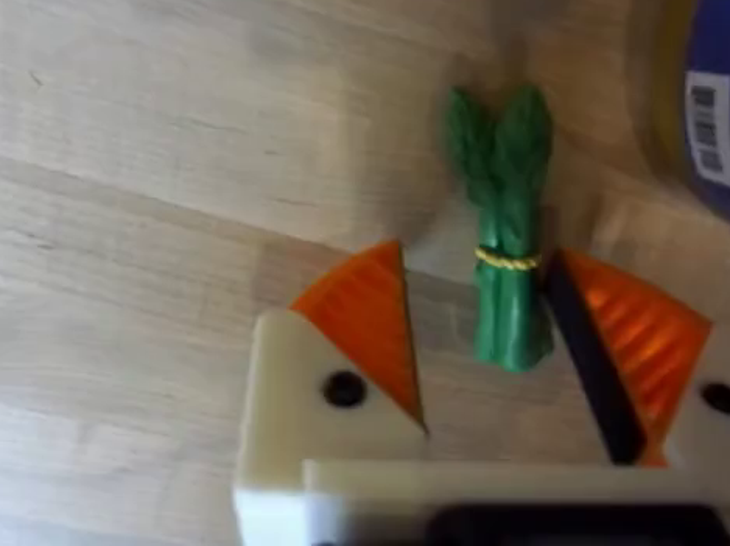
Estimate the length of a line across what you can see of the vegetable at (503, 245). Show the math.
Actual size: about 9.3 cm
Edge pixels: (497, 113), (509, 370)
Size in pixels = sqrt((509 - 497)^2 + (370 - 113)^2) = 257 px
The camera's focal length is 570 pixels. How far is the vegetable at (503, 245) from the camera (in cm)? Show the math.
Distance = focal length * actual size / size in pixels = 570 * 9.3 / 257 = 20.6 cm
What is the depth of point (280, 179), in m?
0.195
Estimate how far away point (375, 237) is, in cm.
20.3
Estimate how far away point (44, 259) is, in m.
0.199
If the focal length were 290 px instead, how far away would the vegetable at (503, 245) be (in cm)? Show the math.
Distance = focal length * actual size / size in pixels = 290 * 9.3 / 257 = 10.5 cm
